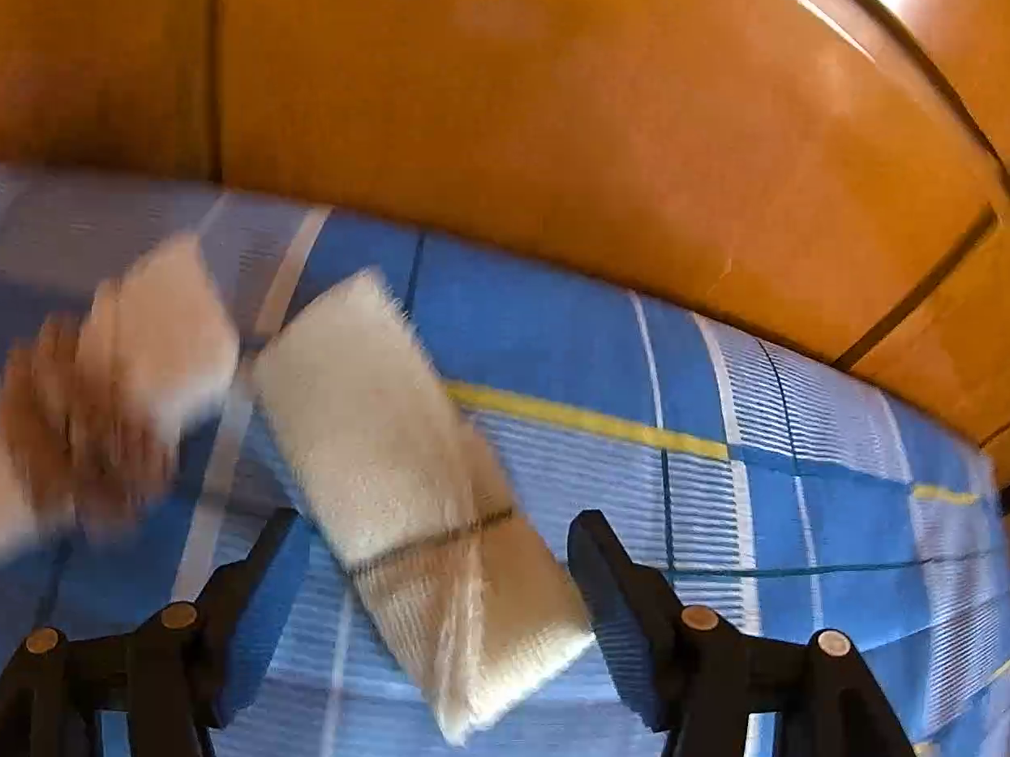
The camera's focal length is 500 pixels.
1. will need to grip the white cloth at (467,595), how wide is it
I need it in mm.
46 mm
